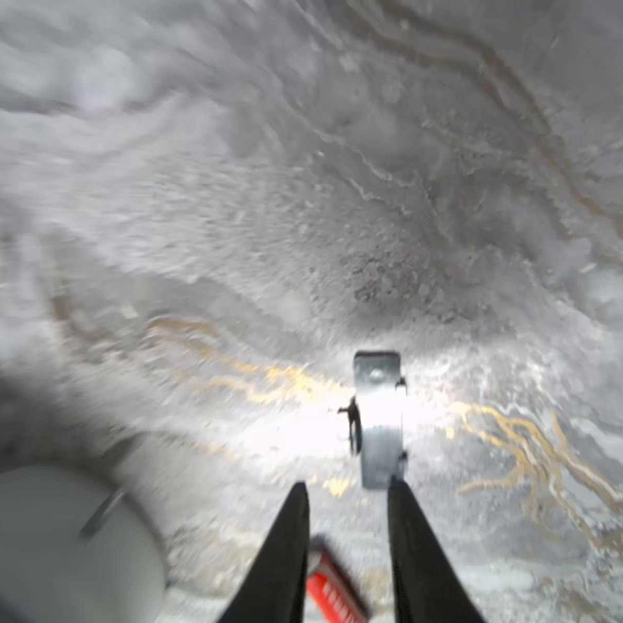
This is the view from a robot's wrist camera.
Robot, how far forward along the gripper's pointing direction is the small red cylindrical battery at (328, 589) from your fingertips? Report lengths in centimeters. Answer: roughly 2.2 centimeters
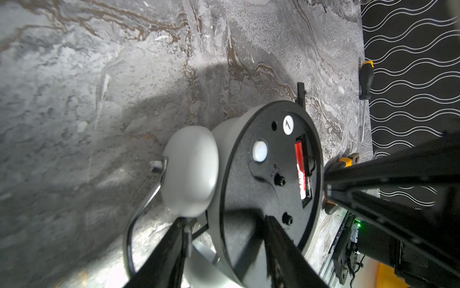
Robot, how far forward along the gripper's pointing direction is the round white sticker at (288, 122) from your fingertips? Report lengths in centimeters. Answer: roughly 4.1 centimeters
